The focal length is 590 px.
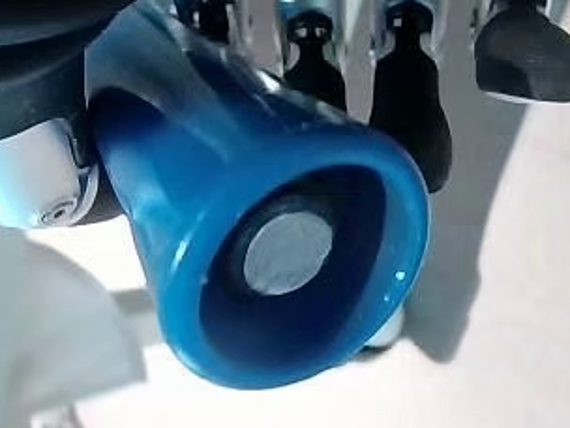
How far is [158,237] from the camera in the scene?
79 millimetres

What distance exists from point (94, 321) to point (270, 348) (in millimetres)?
375

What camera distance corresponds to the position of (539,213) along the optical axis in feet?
1.794

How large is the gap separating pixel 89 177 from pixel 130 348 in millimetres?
369

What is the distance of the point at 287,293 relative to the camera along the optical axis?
0.296 ft

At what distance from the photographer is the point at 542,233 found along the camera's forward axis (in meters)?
0.548

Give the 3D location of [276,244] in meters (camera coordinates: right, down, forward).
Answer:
(-0.001, 0.004, 0.085)

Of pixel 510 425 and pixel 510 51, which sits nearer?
pixel 510 51

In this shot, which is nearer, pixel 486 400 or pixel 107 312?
pixel 107 312

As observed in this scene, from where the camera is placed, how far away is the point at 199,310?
0.263 ft

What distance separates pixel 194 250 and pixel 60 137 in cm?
3.0

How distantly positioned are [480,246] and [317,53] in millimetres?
500

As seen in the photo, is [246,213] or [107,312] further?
[107,312]

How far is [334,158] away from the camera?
0.253 feet

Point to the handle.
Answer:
(265,235)

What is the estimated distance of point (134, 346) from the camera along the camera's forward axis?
0.446m

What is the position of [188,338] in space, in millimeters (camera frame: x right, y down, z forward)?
(-12, 16, 81)

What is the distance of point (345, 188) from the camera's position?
0.083 m
